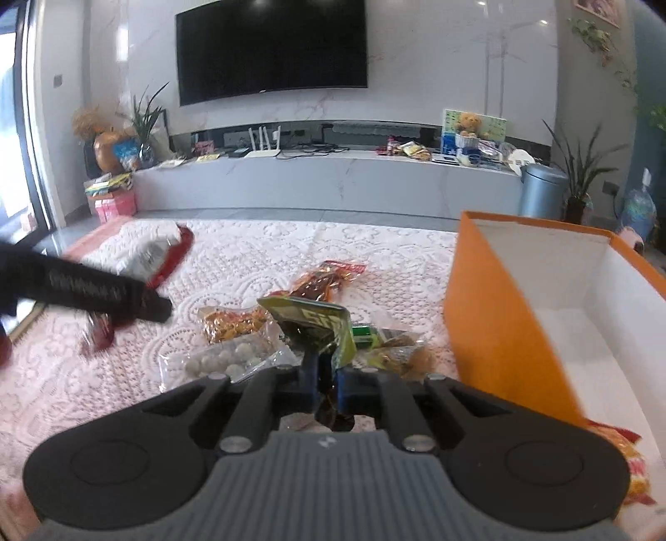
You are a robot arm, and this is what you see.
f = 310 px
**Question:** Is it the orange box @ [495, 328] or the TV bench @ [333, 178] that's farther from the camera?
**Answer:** The TV bench

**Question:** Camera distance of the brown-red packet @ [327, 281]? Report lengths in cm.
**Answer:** 36.3 cm

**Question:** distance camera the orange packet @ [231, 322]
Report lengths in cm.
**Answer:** 28.5 cm

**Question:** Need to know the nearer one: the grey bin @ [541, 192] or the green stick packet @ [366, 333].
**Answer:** The green stick packet

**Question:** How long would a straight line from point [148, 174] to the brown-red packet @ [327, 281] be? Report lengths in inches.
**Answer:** 78.7 in

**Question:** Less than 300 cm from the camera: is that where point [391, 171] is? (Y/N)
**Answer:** Y

